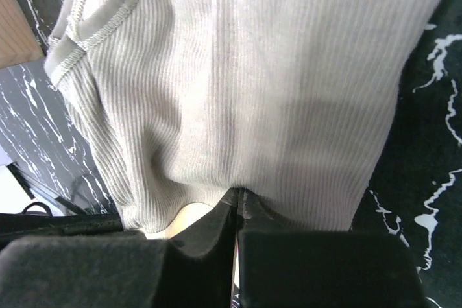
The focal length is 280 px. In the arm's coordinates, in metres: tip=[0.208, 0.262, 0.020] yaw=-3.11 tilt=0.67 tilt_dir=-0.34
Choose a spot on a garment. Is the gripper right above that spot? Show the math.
Garment: at (229, 93)
Where the gripper would land: (246, 184)
Gap right in the image ≈ -0.002 m
Gap up in the image ≈ 0.054 m
Image right, in the arm's axes = (cos(yaw), sin(yaw)) = (cos(-3.11), sin(-3.11)) = (-1.000, -0.032)
Image up, in the arm's axes = (-sin(yaw), cos(yaw)) = (0.032, -1.000)
Move = gap right · image right + gap up · image up = -0.002 · (-1.000, -0.032) + 0.054 · (0.032, -1.000) = (0.004, -0.054) m
New position = tip + move = (0.208, 0.262) + (0.004, -0.054) = (0.212, 0.208) m
Distance to move = √(0.004² + (-0.054)²) = 0.054 m
Lined up (within 0.02 m)? 0.054 ≥ 0.02, so no
